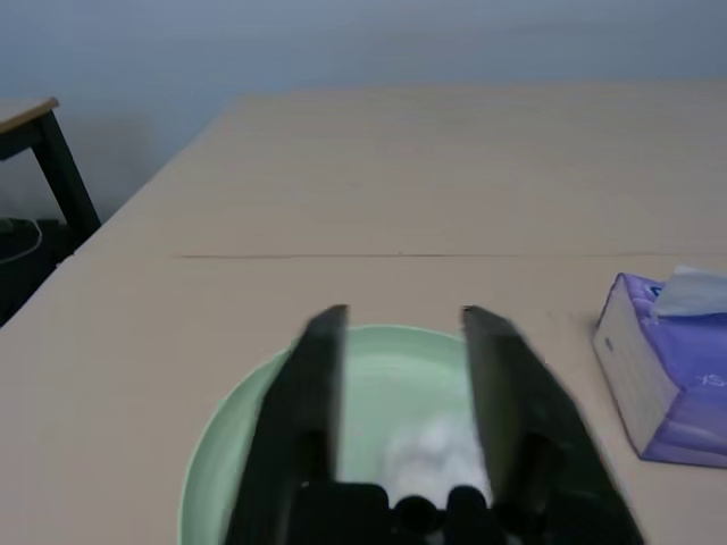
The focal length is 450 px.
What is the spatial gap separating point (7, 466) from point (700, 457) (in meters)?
0.375

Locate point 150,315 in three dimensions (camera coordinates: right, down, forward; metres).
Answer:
(-0.173, 0.032, 0.361)

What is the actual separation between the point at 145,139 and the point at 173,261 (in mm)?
1197

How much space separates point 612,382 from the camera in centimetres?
26.6

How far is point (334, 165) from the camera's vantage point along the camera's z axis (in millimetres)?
590

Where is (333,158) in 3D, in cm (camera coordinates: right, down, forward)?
(-4.2, -15.9, 60.9)

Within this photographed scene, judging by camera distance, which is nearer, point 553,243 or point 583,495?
point 583,495

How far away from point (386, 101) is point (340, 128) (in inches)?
6.33

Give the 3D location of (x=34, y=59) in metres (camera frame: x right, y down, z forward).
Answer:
(-0.963, -0.631, 1.297)

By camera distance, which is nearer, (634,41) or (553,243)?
(553,243)

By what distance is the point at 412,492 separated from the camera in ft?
0.725

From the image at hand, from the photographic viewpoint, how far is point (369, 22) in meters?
1.186

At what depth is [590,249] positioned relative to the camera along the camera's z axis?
399 millimetres

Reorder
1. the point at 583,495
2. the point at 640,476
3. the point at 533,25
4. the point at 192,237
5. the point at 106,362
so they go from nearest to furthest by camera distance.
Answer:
the point at 583,495 < the point at 640,476 < the point at 106,362 < the point at 192,237 < the point at 533,25

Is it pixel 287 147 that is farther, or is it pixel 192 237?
pixel 287 147

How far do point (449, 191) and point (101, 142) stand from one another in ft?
4.495

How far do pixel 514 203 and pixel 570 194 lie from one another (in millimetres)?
67

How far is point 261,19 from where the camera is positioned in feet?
3.928

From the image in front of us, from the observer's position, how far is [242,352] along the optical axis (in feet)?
1.047

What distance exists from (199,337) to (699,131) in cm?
69.6

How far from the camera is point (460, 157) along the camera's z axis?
58.5 centimetres

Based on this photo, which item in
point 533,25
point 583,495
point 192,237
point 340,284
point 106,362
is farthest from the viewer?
point 533,25

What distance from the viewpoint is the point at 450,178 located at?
53.2 cm
